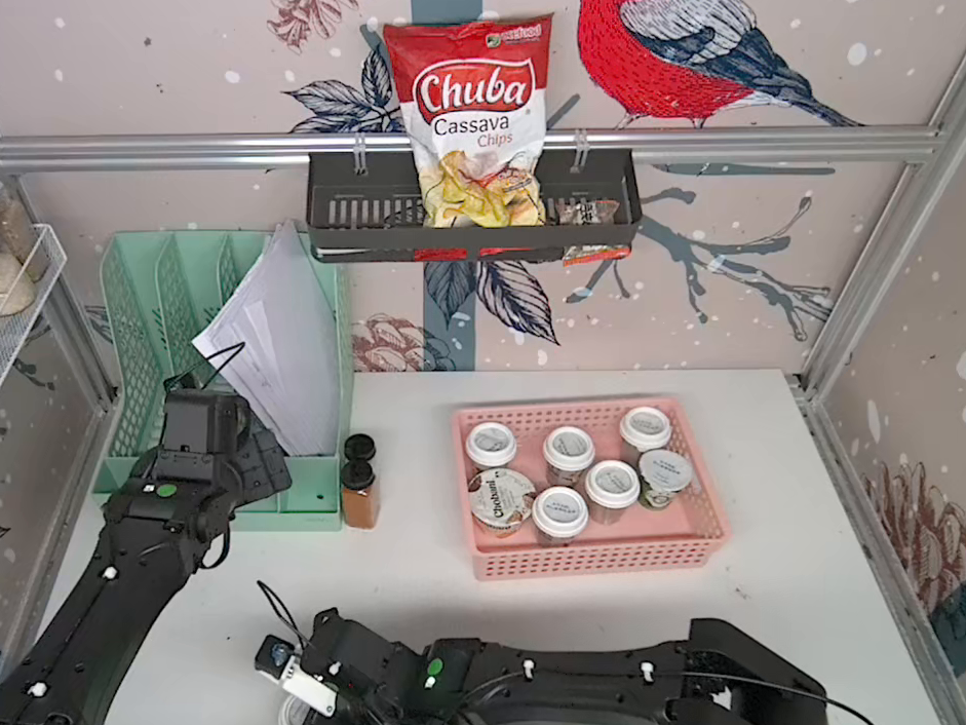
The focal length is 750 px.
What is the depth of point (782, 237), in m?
1.11
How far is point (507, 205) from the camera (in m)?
0.89
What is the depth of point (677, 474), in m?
1.03
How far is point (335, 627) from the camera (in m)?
0.67
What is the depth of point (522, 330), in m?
1.23
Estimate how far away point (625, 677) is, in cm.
52.4
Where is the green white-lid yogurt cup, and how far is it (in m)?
(664, 472), 1.034 m
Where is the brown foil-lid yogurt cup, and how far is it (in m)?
(500, 500), 1.017 m
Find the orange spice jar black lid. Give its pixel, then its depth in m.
(360, 494), 1.000 m
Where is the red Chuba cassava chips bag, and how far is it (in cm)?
(476, 170), 87.0 cm
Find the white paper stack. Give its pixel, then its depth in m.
(274, 333), 0.972 m
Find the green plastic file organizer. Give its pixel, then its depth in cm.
(160, 292), 102.7 cm
